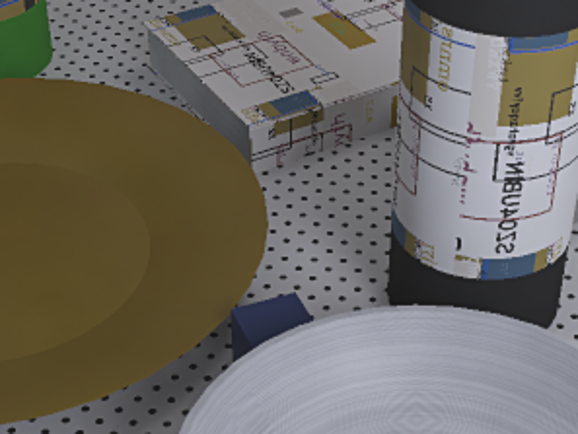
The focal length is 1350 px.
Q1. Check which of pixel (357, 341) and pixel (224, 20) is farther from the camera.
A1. pixel (224, 20)

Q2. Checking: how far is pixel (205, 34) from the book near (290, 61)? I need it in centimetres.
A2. 5.4cm

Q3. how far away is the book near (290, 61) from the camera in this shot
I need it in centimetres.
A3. 71.0cm

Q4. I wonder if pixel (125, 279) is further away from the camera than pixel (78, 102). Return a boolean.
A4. false

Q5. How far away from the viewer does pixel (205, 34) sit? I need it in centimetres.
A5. 73.3cm

